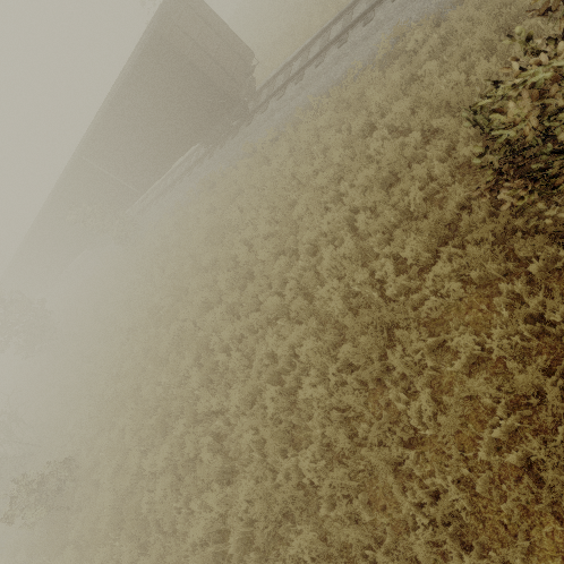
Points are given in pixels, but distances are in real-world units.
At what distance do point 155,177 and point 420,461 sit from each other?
1862 cm

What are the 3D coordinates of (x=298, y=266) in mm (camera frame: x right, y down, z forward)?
(403, -381, 9083)

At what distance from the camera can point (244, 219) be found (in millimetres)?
12904

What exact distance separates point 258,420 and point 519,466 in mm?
4502

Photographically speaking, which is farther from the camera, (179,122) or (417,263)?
(179,122)

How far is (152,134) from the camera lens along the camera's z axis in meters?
16.8

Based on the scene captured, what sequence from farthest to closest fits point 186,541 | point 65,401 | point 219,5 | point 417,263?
point 219,5
point 65,401
point 186,541
point 417,263

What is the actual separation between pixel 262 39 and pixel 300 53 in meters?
10.1

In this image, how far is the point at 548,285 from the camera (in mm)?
5062

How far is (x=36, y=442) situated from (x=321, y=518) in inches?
728

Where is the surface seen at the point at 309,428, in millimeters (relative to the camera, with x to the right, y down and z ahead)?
(526, 2813, 6944)

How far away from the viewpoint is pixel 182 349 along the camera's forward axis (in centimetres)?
1198

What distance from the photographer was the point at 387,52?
1066 centimetres

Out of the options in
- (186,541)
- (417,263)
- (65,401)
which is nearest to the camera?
(417,263)

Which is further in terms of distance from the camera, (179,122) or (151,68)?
(179,122)

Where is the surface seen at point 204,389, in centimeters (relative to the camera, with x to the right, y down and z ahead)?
(-199, 274, 925)

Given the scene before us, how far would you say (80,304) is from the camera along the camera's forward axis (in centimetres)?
2622

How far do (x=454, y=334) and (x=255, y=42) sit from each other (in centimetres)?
2450

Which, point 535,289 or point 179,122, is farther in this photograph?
point 179,122

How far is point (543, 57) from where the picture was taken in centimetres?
329

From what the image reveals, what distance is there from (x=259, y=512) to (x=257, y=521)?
716 millimetres

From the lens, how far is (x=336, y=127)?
10855 millimetres

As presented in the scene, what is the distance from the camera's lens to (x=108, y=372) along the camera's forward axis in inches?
619
